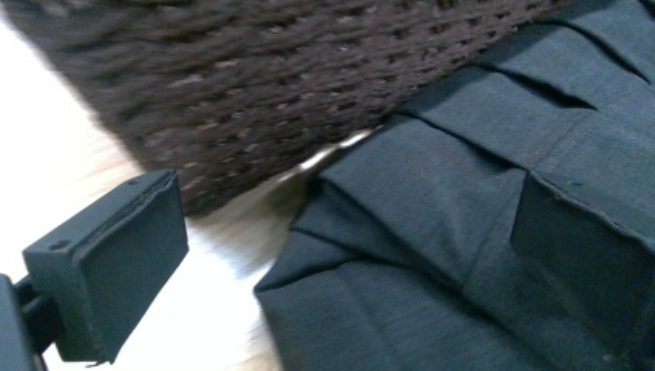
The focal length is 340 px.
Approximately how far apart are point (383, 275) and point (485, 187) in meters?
0.056

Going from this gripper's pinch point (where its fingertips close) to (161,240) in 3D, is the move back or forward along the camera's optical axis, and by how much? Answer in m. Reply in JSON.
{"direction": "back", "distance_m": 0.036}

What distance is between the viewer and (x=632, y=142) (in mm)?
141

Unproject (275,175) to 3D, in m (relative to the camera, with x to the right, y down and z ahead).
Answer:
(-0.028, -0.006, 0.180)

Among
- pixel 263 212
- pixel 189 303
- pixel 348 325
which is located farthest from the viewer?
pixel 263 212

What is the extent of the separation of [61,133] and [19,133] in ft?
0.075

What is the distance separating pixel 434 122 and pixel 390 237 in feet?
0.196

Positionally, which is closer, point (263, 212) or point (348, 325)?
point (348, 325)

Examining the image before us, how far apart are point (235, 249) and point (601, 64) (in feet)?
0.685

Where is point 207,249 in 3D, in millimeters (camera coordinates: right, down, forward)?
(-58, 31, 163)

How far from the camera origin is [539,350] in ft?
0.375

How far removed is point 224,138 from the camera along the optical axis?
0.435 ft

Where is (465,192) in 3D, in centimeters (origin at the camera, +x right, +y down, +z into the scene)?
(5.8, 0.3, 13.9)

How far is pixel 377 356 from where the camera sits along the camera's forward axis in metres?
0.122

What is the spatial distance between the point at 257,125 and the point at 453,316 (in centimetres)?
10.6

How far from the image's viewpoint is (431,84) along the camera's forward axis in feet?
0.582

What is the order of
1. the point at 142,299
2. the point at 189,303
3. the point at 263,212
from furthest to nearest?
the point at 263,212, the point at 189,303, the point at 142,299

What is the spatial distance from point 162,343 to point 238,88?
11.2 cm

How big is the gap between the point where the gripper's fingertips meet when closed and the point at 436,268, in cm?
4.6

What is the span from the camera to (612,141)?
143 millimetres

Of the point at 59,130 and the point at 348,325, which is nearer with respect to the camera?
the point at 348,325

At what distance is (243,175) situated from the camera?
16.0cm

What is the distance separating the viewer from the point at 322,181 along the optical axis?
0.154 metres

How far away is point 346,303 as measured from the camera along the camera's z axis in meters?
0.134

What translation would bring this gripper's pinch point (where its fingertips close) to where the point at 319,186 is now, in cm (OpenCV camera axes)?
(-1.4, -0.2, 4.6)

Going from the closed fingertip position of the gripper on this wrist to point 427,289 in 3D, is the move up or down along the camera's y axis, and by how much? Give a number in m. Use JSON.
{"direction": "down", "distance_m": 0.039}

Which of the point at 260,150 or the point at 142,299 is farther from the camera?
the point at 260,150
